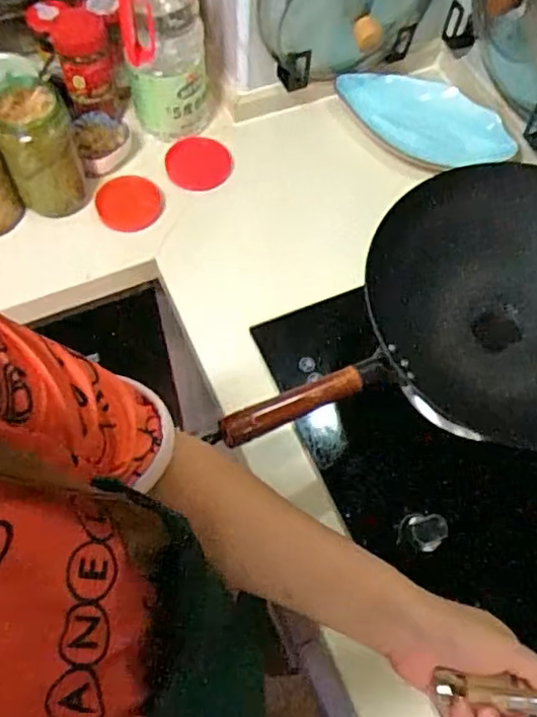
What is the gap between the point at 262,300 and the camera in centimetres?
110.1

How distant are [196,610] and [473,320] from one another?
53.5 centimetres

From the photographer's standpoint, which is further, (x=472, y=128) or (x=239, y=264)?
(x=239, y=264)

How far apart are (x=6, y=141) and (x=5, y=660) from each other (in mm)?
672

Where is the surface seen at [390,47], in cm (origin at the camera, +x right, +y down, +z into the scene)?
(19.3, -49.2, 97.4)

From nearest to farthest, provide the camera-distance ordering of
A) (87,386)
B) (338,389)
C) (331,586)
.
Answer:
(87,386) < (331,586) < (338,389)

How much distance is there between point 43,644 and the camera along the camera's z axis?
28.5cm

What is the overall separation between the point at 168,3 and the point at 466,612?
2.663 ft

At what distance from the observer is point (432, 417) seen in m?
0.756

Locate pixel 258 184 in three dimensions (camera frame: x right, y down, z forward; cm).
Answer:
(-1.6, -29.5, 104.4)

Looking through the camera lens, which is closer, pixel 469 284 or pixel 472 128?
pixel 469 284

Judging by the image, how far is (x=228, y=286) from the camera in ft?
3.586

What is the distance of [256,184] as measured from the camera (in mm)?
1044

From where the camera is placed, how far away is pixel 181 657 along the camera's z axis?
13.68 inches

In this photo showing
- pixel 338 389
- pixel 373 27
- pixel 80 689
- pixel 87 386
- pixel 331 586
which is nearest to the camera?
pixel 80 689

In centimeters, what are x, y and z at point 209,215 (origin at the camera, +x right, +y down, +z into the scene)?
(-10.2, -24.7, 106.7)

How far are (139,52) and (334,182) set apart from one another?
0.361 metres

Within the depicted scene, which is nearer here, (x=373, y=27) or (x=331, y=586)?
(x=331, y=586)

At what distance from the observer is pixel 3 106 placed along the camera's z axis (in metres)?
0.745

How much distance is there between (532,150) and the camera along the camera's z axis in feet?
2.935

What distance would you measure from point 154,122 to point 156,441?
65.1cm

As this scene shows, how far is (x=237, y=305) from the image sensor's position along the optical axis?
109.9cm
